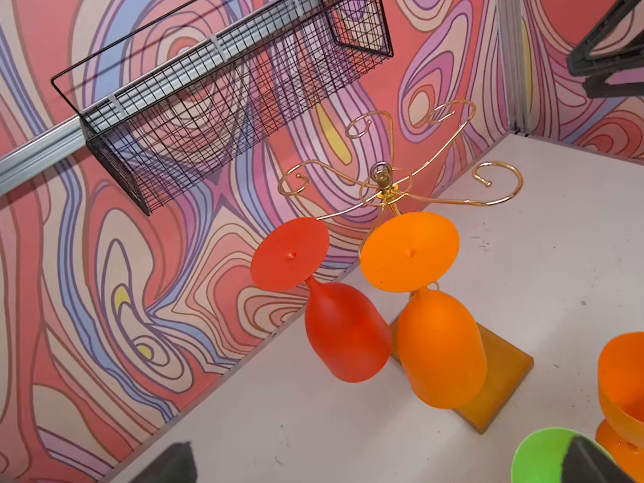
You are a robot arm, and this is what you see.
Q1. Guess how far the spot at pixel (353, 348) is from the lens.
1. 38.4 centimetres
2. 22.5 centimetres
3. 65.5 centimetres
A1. 1. 38.4 centimetres

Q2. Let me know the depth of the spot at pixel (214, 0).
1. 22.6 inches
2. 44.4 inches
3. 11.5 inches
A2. 1. 22.6 inches

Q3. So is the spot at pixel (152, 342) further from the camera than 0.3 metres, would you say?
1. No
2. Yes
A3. 2. Yes

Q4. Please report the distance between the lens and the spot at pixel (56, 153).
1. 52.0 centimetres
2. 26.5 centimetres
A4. 1. 52.0 centimetres

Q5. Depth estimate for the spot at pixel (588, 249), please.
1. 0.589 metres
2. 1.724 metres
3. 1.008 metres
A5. 1. 0.589 metres

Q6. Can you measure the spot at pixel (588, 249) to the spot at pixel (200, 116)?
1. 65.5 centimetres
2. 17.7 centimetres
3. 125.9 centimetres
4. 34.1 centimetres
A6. 1. 65.5 centimetres

